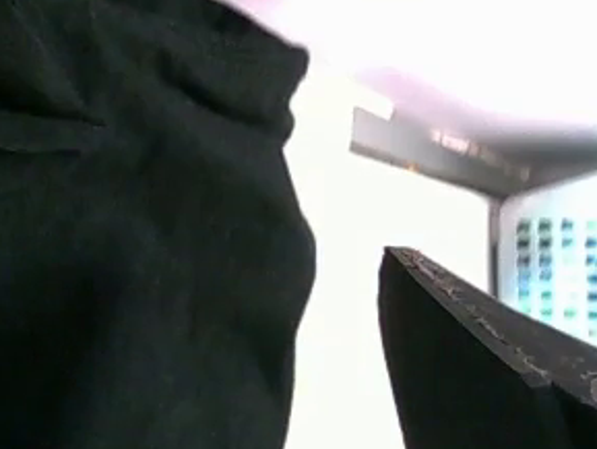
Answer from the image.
Q1. How far does the spot at pixel (459,433) lie from the point of view of this shot?
A1. around 11.1 cm

Q2. How far does the spot at pixel (335,222) lie from the point of view of this shot?
A2. around 31.8 cm

Q3. How far does the spot at pixel (519,319) lie from the point of view of this shot?
A3. around 10.9 cm

Q4. How far does the spot at pixel (248,81) lie from the point of view of this shot?
A4. around 23.3 cm

Q5. How far does the spot at pixel (178,435) lie from the point of view of this shot?
A5. around 20.1 cm

Q6. How far does the spot at pixel (352,67) lie from the point of view of this shot?
A6. around 31.9 cm

Q7. Depth of the spot at pixel (366,30) from the viewer?
A7. around 28.0 cm

Q8. Roughly how far is the spot at pixel (459,433) from the spot at pixel (352,67) in the actual scene?
A8. around 22.6 cm

